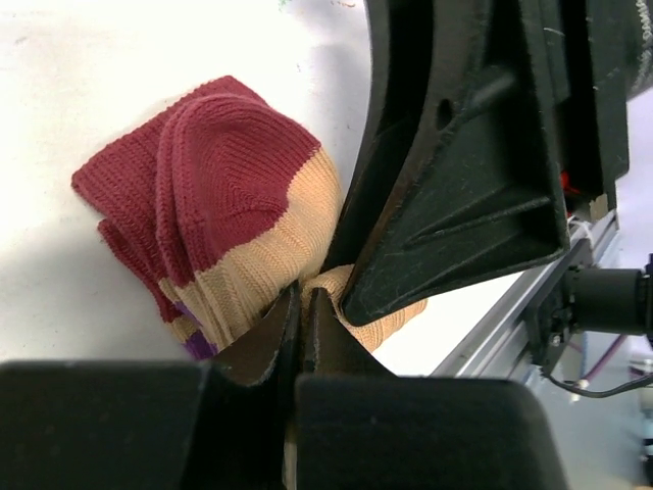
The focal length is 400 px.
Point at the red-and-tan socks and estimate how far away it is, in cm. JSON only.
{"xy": [219, 194], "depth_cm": 12.4}
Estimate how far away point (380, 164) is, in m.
0.153
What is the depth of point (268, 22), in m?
0.173
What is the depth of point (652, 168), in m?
0.549
